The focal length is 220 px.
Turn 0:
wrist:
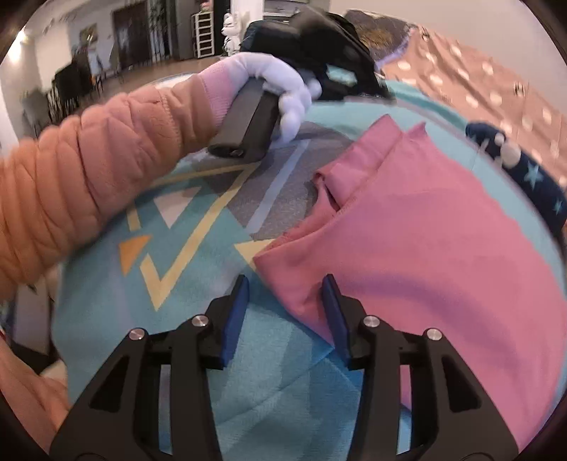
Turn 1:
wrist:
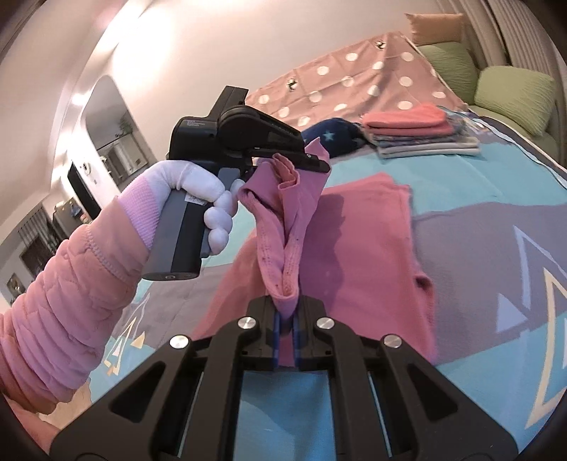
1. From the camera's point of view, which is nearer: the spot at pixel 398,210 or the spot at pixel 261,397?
spot at pixel 261,397
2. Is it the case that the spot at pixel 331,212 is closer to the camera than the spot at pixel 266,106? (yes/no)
yes
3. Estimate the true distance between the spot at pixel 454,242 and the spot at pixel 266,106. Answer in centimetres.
128.8
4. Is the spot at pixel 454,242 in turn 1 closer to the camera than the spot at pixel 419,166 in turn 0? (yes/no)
yes
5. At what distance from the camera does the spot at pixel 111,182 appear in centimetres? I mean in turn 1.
238.4
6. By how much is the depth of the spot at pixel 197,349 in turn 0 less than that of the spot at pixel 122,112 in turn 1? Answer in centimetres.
264.7
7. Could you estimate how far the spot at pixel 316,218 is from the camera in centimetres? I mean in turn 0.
15.0
